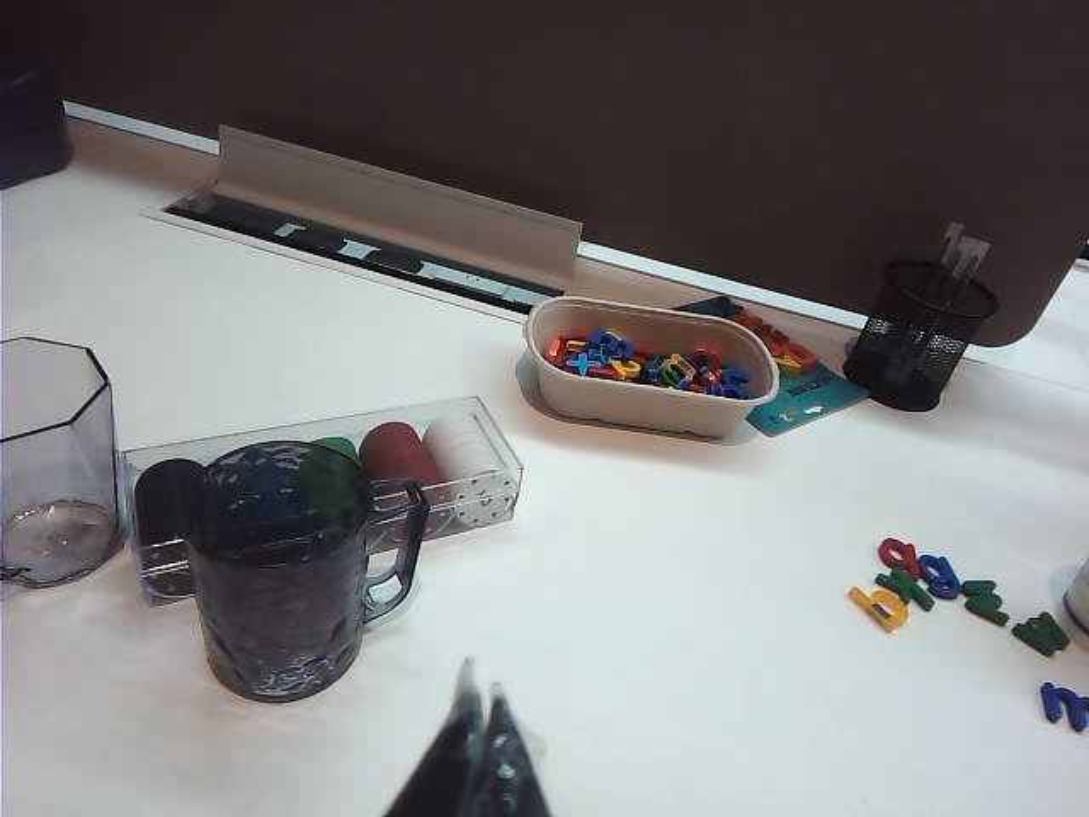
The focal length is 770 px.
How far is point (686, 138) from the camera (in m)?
0.687
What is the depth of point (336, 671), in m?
0.370
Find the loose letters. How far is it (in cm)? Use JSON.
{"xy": [953, 594], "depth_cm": 48.9}
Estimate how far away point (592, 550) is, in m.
0.471
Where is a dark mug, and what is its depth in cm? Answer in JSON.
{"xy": [293, 567], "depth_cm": 30.6}
